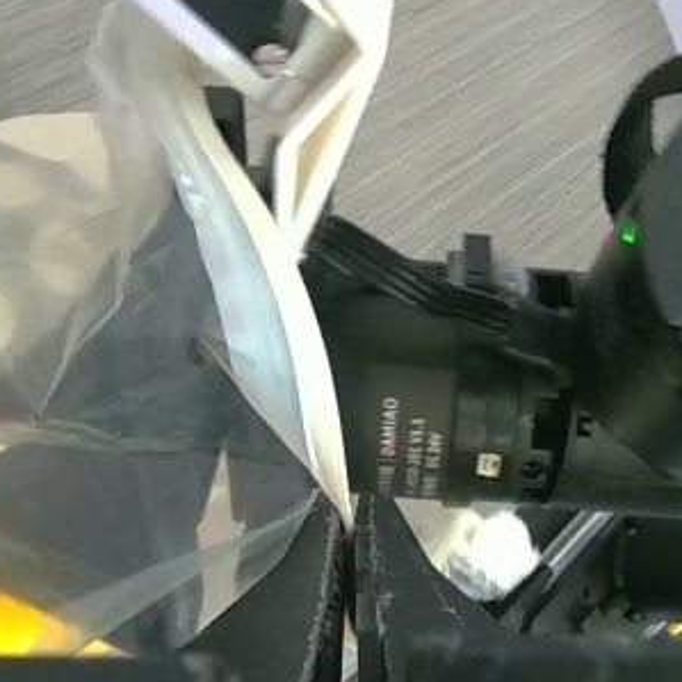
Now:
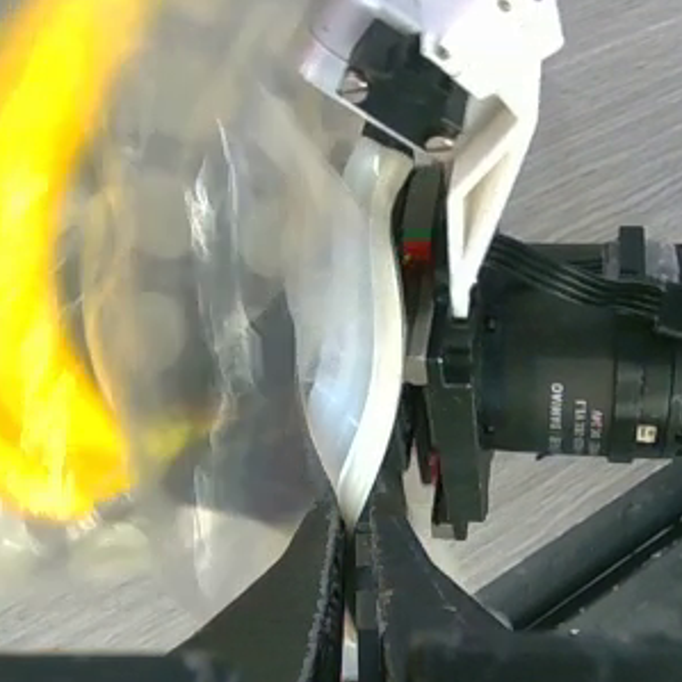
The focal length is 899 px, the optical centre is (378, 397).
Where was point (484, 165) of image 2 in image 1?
moved
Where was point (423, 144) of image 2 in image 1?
moved
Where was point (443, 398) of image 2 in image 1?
moved
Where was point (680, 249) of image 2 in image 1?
moved
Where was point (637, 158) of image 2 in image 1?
hidden
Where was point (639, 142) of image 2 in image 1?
hidden
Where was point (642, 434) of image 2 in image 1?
moved
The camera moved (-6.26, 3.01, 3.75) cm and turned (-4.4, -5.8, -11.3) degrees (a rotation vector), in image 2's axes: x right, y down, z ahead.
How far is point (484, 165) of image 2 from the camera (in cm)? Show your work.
Same point in image 1: it moved, so can't triangulate
Depth ≈ 17.1 cm
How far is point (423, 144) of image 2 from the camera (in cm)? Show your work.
Same point in image 1: it moved, so can't triangulate
Depth ≈ 17.1 cm
